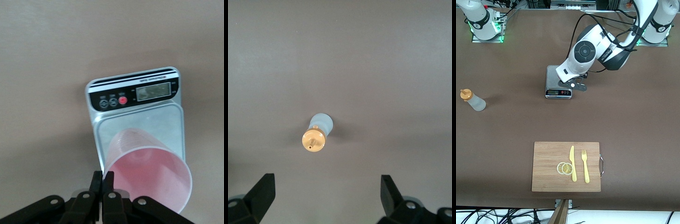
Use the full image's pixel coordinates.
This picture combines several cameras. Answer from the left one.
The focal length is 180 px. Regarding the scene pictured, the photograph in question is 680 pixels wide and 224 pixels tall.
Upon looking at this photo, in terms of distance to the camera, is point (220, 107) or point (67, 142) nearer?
point (67, 142)

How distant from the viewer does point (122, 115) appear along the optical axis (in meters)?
0.272

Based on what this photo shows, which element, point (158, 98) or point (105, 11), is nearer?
point (105, 11)

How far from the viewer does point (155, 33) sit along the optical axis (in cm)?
26.7

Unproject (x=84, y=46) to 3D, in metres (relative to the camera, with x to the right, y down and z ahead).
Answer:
(-0.039, -0.093, 0.257)

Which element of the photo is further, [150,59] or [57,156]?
[57,156]

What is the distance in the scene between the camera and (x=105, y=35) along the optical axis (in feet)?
0.843

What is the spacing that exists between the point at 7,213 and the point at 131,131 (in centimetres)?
28.1

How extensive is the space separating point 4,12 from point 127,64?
0.173 meters

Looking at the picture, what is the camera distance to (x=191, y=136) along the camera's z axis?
34.0cm

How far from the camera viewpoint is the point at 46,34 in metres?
0.245

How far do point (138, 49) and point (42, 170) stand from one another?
0.842 ft

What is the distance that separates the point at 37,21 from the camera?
0.783ft

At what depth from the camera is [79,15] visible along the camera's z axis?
24.4 cm

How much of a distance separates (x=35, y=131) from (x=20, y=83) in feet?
0.254

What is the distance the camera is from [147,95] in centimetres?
27.1

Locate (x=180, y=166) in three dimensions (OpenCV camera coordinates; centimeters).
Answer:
(6.5, 5.2, 16.9)
